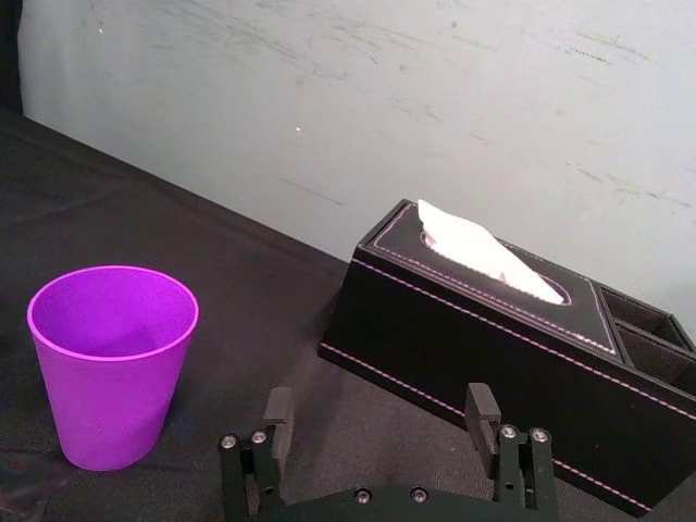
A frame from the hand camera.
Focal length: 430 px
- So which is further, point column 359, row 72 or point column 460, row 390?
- That's point column 359, row 72.
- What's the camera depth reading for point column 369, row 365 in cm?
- The camera is 30.3 centimeters from point column 369, row 365.
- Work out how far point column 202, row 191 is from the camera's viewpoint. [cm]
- The camera is 78.6 centimeters from point column 202, row 191.
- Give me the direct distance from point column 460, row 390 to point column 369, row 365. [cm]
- Roughly 6.4 centimeters in a straight line.
